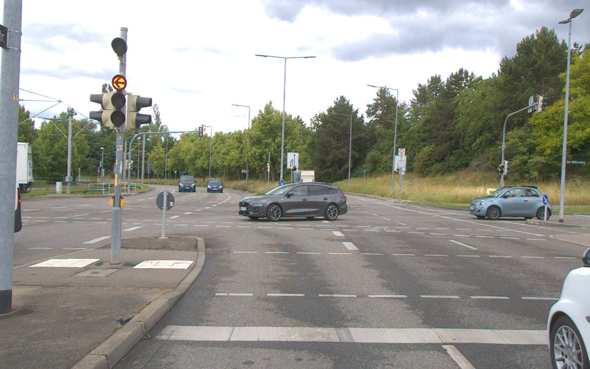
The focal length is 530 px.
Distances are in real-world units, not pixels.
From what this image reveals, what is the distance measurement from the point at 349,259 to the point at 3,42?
7011 mm

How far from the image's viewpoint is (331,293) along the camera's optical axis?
24.2 feet

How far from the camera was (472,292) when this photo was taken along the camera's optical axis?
742 cm

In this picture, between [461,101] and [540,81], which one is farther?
[461,101]

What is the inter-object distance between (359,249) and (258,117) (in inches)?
2095

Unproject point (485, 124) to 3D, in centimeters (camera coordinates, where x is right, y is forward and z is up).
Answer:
(2297, 6319, 687)

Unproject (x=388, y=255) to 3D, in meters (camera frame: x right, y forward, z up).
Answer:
(1.95, 10.98, -1.41)

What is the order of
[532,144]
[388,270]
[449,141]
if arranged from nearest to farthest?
[388,270]
[532,144]
[449,141]

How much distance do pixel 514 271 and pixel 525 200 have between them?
16.2m

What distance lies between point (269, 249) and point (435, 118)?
62.9m

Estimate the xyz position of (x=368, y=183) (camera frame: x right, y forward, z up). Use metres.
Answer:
(11.12, 79.54, 0.08)

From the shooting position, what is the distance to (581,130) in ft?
153

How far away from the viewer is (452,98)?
6866 cm

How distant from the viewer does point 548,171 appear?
5077 centimetres

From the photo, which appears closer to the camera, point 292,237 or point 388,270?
point 388,270

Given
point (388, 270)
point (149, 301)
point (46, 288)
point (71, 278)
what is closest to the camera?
point (149, 301)

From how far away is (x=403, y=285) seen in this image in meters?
7.81

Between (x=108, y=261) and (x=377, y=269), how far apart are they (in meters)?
4.78

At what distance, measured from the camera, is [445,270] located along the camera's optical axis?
9.39 metres

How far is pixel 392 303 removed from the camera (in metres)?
6.74

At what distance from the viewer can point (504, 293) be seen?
7327 mm

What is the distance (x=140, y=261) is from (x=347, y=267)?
12.3 ft

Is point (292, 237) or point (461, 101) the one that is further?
point (461, 101)
